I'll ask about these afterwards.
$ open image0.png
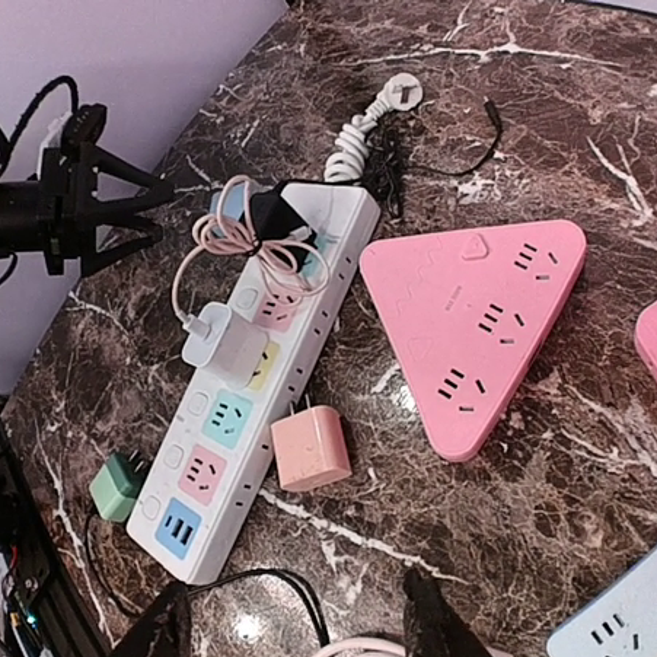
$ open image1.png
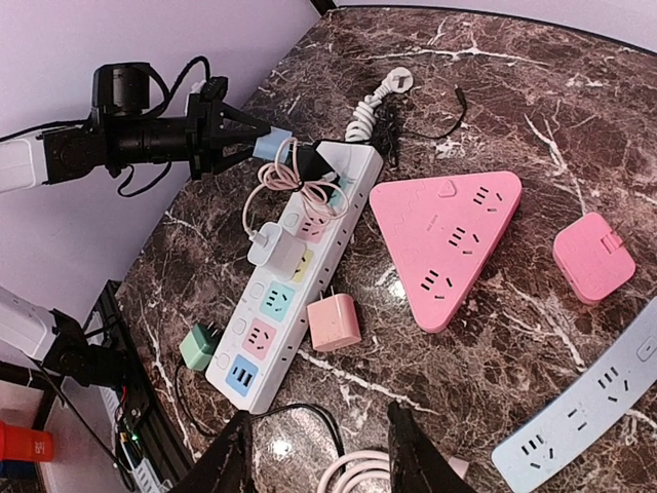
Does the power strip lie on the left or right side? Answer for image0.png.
Left.
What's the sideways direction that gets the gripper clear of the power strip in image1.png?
Left.
